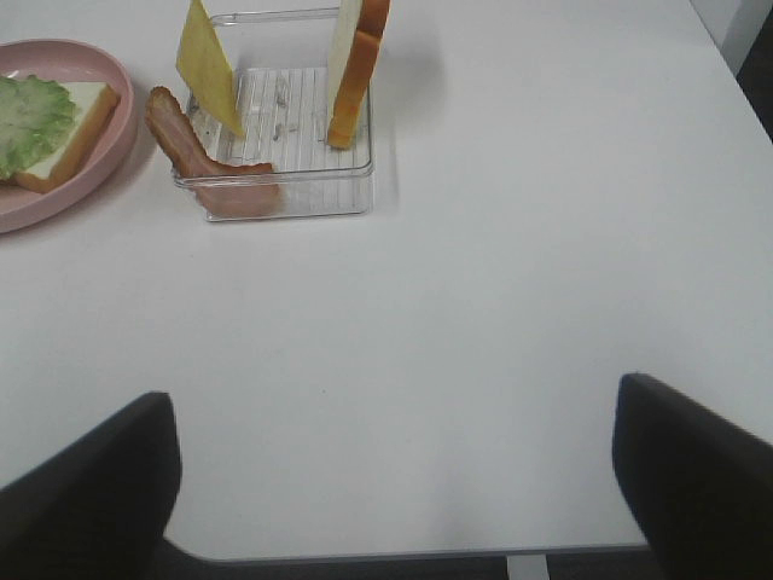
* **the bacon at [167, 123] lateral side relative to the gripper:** left
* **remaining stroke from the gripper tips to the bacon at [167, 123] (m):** 0.297
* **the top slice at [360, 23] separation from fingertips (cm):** 33.1
